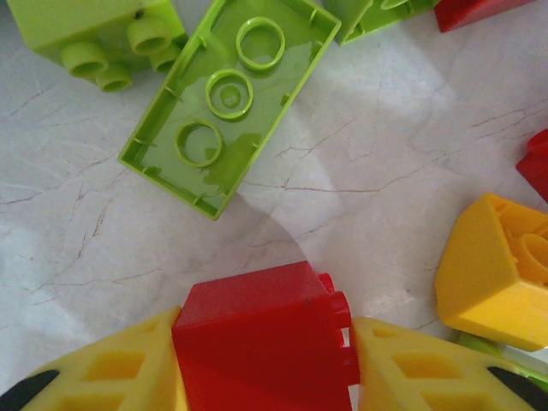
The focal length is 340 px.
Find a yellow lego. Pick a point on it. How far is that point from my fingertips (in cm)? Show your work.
Where the fingertips would meet: pixel (271, 333), depth ~ 9.3 cm
Yellow lego: pixel (491, 278), depth ~ 8.6 cm
Forward = object depth - fingertip depth = 8.6 - 9.3 = -0.7 cm
Right of the fingertips ~ 5.7 cm
Down from the fingertips ~ -1.6 cm
Straight-line distance = sqrt(forward**2 + right**2 + down**2) = sqrt((-0.7)**2 + 5.7**2 + (-1.6)**2) = 6.0 cm
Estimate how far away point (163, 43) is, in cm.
8.1
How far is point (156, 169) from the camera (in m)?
0.095
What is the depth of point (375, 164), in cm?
10.7
